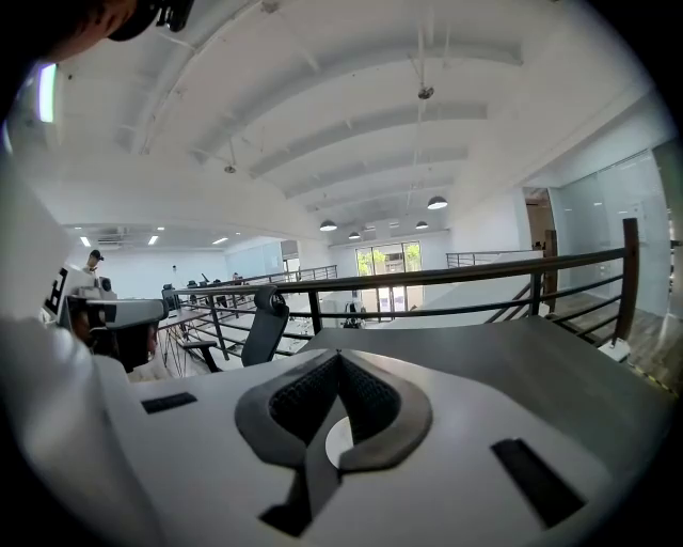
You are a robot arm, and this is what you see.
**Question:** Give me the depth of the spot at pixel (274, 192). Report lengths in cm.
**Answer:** 348.6 cm

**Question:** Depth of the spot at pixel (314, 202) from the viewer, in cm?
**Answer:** 426.1 cm

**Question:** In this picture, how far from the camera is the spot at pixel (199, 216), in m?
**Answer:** 2.126 m

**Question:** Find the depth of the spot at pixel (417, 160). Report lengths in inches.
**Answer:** 109.0 in

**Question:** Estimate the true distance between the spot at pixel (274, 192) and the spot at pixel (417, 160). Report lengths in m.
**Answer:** 3.275 m

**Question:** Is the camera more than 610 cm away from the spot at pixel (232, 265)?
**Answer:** no

